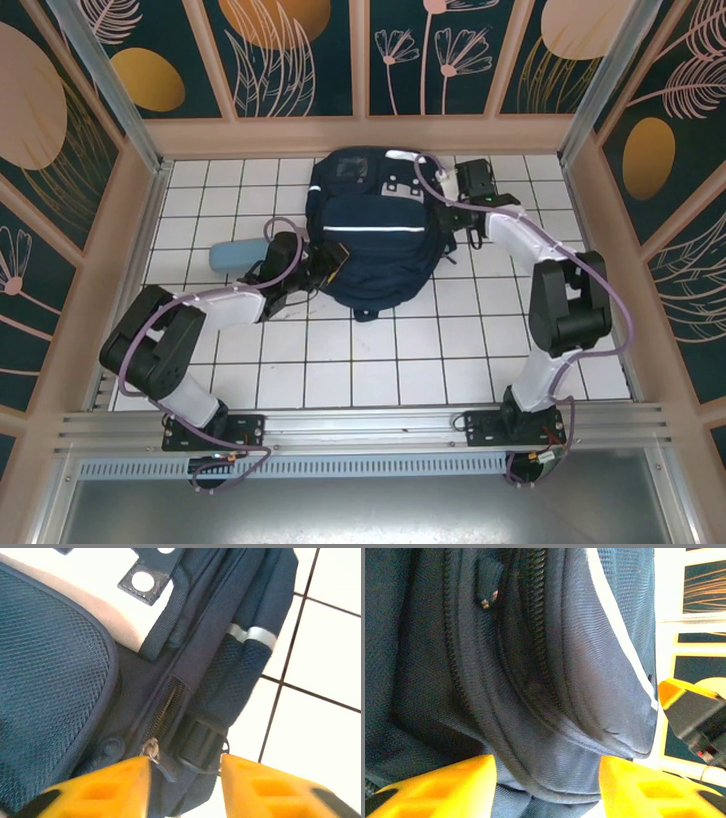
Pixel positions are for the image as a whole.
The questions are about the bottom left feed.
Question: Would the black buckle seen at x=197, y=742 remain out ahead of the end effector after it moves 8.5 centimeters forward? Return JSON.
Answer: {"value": false}

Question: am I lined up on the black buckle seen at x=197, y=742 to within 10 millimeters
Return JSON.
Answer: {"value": false}

